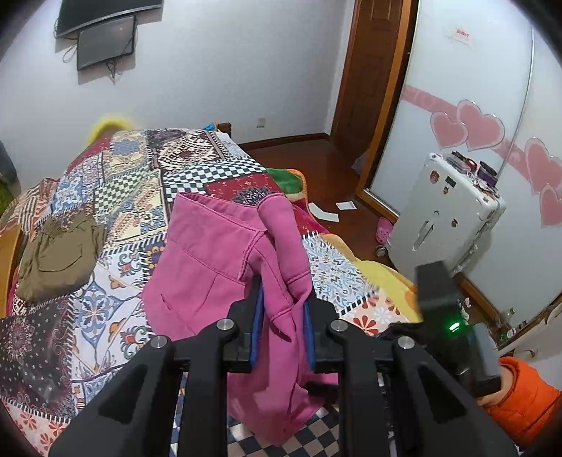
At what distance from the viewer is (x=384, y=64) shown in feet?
4.358

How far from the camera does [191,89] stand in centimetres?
123.2

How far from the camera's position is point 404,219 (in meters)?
0.894

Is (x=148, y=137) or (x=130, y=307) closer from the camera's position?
(x=130, y=307)

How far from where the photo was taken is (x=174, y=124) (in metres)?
1.335

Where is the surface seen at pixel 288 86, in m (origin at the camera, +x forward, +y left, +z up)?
(1.656, -0.067, 1.259)

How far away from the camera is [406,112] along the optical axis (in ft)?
3.100

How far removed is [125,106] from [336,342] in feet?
5.382

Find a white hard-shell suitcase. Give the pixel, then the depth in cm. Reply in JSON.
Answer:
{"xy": [447, 212], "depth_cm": 64.9}

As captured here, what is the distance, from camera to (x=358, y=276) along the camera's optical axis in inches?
12.77

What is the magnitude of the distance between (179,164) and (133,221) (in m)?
0.239

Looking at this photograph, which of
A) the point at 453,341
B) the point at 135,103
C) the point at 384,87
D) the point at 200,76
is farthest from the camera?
the point at 384,87

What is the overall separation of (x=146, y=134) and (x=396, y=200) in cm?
136.2

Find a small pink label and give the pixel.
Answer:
(460, 34)

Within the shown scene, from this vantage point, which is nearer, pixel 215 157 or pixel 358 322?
pixel 358 322

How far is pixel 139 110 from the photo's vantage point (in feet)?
3.598

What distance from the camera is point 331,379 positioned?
5.94 inches

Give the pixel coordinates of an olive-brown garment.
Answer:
(57,254)

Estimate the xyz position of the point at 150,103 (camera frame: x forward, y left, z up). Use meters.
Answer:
(1.116, 0.883, 0.846)

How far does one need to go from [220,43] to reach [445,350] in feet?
5.822

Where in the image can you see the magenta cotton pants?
[209,261]
